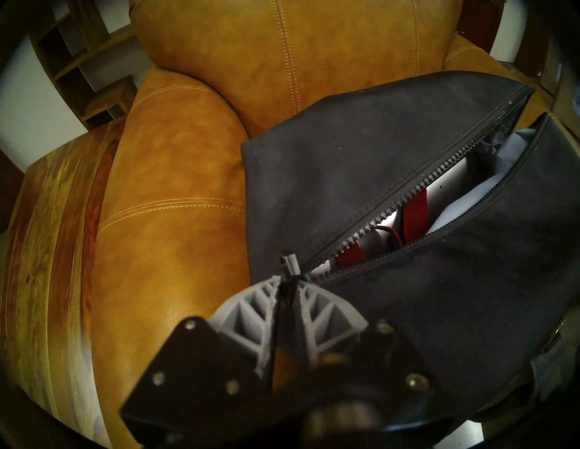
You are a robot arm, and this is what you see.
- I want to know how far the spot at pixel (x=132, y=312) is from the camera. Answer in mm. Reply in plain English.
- The distance from the camera to the spot at pixel (x=132, y=312) is 199 mm.
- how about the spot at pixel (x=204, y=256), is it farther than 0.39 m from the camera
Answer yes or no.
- No
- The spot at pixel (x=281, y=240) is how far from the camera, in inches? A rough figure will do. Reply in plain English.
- The camera is separated from the spot at pixel (x=281, y=240) by 5 in.
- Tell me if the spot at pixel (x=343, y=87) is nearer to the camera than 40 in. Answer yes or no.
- Yes
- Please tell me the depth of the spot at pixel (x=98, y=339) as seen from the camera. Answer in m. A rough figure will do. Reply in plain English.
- The spot at pixel (x=98, y=339) is at a depth of 0.20 m.
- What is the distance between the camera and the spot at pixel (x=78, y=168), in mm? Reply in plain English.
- The estimated depth of the spot at pixel (x=78, y=168) from the camera is 618 mm.
